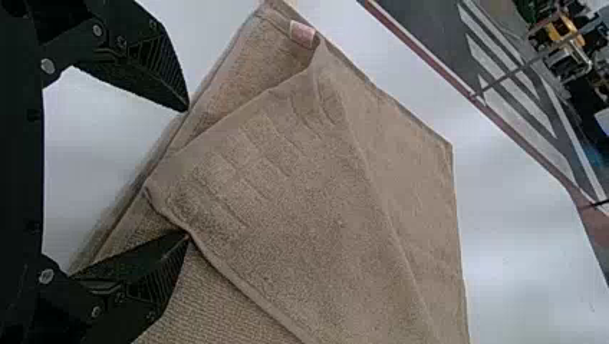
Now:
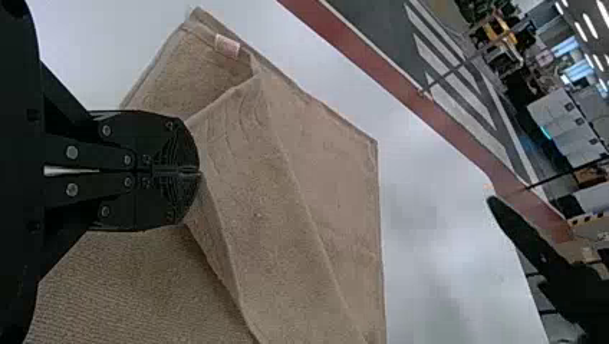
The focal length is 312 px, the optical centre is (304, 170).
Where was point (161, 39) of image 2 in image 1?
[236, 25]
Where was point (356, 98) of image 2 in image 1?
[429, 96]
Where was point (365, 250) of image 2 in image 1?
[446, 267]
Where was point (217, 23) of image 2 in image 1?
[291, 10]
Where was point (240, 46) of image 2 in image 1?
[315, 33]
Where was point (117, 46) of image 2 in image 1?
[193, 31]
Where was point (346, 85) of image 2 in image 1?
[418, 82]
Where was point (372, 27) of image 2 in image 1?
[423, 29]
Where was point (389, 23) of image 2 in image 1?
[441, 24]
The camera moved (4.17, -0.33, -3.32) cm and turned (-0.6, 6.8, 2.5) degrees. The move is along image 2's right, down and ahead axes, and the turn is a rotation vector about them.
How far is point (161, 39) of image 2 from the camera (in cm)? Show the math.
Match in image 1: (236, 25)
Lens distortion: small
Corrected for the turn = (236, 25) rotated by (0.6, -6.8, -2.5) degrees = (189, 20)
Shift in x = 189 - 161 = 28 px
Pixels from centre = 189 - 304 = -115 px
Depth = (focal length × move right - pixels from centre × move ahead) / shift = (312 × 4.17 - (-115) × (-3.32)) / 28 = (1301.04 - 381.8) / 28 = 919.24 / 28 = 32.8 cm
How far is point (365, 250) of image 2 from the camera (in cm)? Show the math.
Match in image 1: (446, 267)
Lens distortion: small
Corrected for the turn = (446, 267) rotated by (0.6, -6.8, -2.5) degrees = (407, 254)
Shift in x = 407 - 365 = 42 px
Pixels from centre = 407 - 304 = 103 px
Depth = (focal length × move right - pixels from centre × move ahead) / shift = (312 × 4.17 - 103 × (-3.32)) / 42 = (1301.04 - (-341.96)) / 42 = 1643 / 42 = 39.1 cm
